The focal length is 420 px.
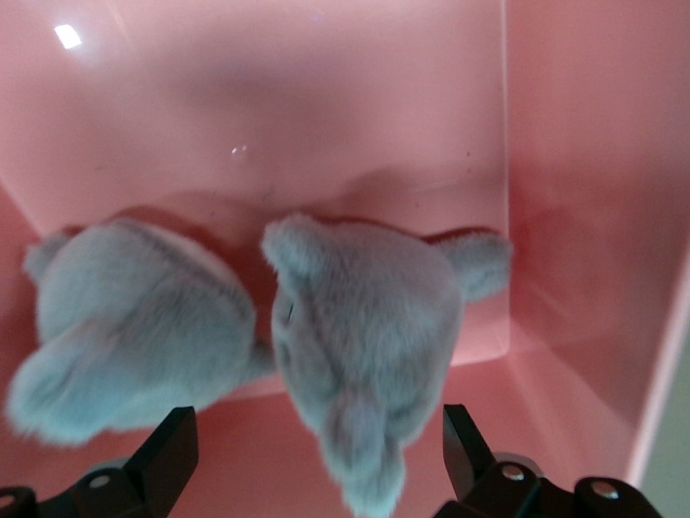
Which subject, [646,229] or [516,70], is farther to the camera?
[516,70]

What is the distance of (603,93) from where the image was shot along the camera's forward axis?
0.101 meters

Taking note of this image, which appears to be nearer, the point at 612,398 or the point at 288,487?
the point at 612,398

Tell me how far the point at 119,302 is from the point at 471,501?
0.428 ft

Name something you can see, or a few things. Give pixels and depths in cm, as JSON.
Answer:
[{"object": "grey plush toy", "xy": [367, 346], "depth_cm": 14.5}]

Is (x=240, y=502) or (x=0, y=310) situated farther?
(x=240, y=502)

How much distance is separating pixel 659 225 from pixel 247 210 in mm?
151

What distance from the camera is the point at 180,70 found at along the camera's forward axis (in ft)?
0.511

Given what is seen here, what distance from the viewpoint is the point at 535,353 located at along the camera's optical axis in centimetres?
19.2

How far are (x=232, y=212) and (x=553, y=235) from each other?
0.133 m

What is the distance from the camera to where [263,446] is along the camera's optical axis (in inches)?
9.34

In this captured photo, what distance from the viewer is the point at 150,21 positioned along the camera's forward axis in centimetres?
14.6

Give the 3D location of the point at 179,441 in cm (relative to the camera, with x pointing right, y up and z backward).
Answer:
(-5.4, -5.8, -13.4)

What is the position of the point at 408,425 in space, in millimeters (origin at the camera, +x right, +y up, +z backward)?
(22, -59, -148)

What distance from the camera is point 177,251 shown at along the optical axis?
0.172 metres

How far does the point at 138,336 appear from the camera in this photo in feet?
0.480

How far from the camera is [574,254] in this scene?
13.5 cm

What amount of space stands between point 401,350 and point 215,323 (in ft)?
0.249
